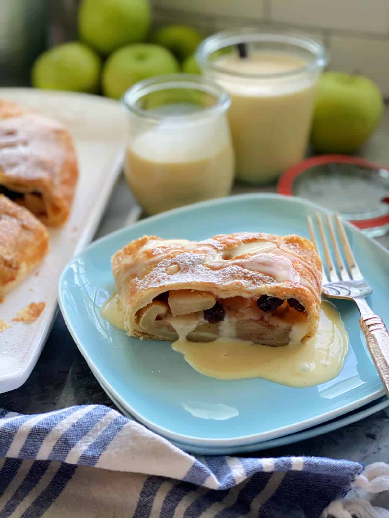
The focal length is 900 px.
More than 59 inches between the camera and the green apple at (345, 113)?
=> nope
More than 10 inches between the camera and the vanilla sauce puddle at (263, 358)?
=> yep
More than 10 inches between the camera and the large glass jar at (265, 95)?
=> yep
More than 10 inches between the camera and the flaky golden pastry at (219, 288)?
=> yep
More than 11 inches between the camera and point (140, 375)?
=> yep
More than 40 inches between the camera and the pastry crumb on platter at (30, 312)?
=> nope
